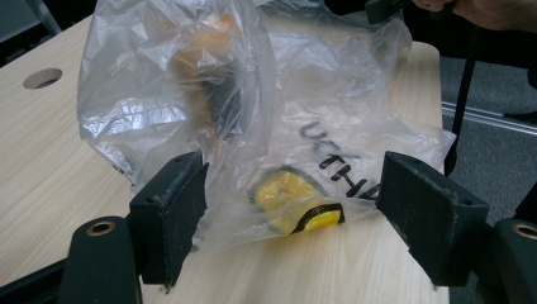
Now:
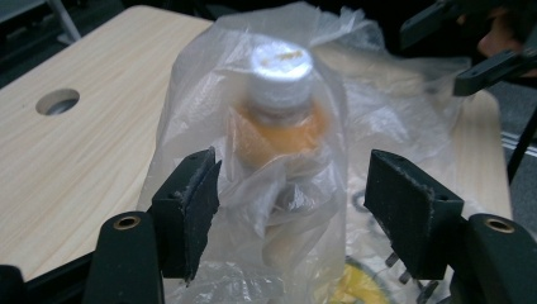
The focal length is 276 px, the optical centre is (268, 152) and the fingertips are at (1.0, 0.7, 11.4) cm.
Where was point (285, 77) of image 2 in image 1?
out of view
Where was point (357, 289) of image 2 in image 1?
[294, 188]
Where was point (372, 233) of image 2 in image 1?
[312, 149]
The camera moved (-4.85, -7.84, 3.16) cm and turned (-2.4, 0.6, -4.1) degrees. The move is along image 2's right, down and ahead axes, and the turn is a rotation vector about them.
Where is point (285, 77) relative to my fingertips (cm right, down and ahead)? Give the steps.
Same point in image 1: out of view, so can't triangulate
Depth ~ 11.6 cm
Right of the camera = (x - centre x) * depth / focal length = (285 - 268) * 11.6 / 276 = 0.7 cm
Down from the camera = (y - centre y) * depth / focal length = (77 - 152) * 11.6 / 276 = -3.2 cm
From the fingertips = (right, down, depth) - fingertips = (0.7, -3.2, 11.6) - (1.0, 0.7, 11.4) = (-0.3, -3.9, 0.2) cm
If I closed now, would that point be between the fingertips? no
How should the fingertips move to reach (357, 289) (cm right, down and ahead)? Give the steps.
Same point in image 1: (294, 188)
Lens distortion: small
Without the rotation = (294, 188) rotated by (2.4, -0.6, 4.1) degrees = (289, 178)
Parallax in y = 178 - 289 = -111 px
Pixels from centre = 178 - 152 = 26 px
Depth = (focal length * move down - pixels from centre * move ahead) / parallax = (276 * (-7.84) - 26 * 3.16) / (-111) = (-2163.84 - 82.16) / (-111) = -2246 / (-111) = 20.2 cm
Right of the camera = (x - centre x) * depth / focal length = (357 - 268) * 20.2 / 276 = 6.5 cm
Down from the camera = (y - centre y) * depth / focal length = (289 - 152) * 20.2 / 276 = 10.0 cm
From the fingertips = (right, down, depth) - fingertips = (6.5, 10.0, 20.2) - (1.0, 0.7, 11.4) = (5.5, 9.3, 8.8) cm
If I closed now, would that point be between the fingertips? no
